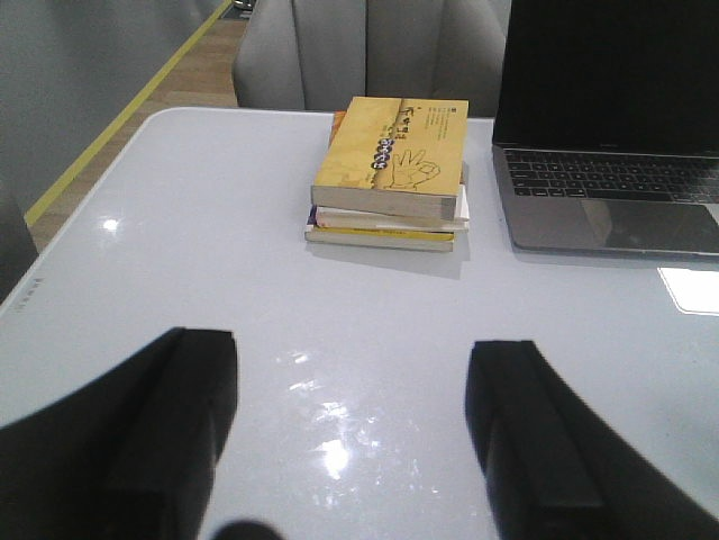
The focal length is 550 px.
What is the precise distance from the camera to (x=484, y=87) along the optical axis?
951 mm

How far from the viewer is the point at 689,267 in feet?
1.803

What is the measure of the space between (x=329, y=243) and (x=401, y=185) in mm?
98

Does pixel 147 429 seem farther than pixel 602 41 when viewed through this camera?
No

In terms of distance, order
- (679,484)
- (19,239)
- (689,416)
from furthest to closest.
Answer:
(19,239) → (689,416) → (679,484)

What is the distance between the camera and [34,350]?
462 mm

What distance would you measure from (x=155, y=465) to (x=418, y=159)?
0.525 metres

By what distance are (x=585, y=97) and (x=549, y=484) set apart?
693mm

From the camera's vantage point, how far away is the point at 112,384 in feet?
0.283

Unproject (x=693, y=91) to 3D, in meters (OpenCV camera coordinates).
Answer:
(0.403, -0.185, 0.672)

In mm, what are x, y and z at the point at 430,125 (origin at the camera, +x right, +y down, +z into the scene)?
(81, -138, 638)

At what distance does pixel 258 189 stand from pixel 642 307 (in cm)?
42.2

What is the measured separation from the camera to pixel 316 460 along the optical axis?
15.29 inches

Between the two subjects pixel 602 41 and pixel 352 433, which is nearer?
pixel 352 433

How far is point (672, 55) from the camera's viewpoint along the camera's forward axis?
2.141ft

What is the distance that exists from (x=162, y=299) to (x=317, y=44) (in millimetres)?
653

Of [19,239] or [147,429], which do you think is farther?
[19,239]

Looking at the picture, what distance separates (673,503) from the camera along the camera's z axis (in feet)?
0.228

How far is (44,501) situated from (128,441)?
0.018 meters

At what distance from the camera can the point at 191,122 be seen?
777 millimetres

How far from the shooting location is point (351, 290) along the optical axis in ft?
1.711

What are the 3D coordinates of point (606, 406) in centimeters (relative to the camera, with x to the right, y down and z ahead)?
(18.8, 12.4, 42.5)

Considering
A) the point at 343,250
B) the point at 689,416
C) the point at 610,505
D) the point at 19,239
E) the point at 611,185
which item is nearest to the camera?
the point at 610,505
